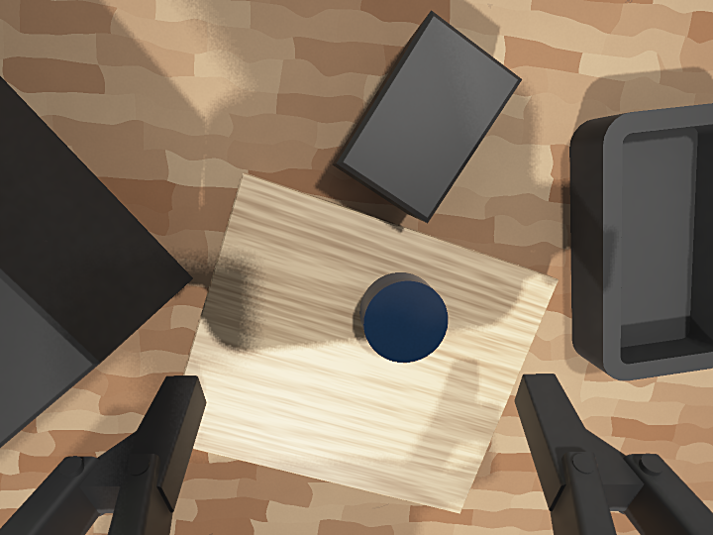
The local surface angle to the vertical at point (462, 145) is 90°.
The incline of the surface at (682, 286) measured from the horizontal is 0°.
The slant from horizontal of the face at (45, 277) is 90°.
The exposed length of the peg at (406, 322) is 1.3 centimetres.
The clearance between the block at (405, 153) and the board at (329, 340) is 0.4 centimetres.
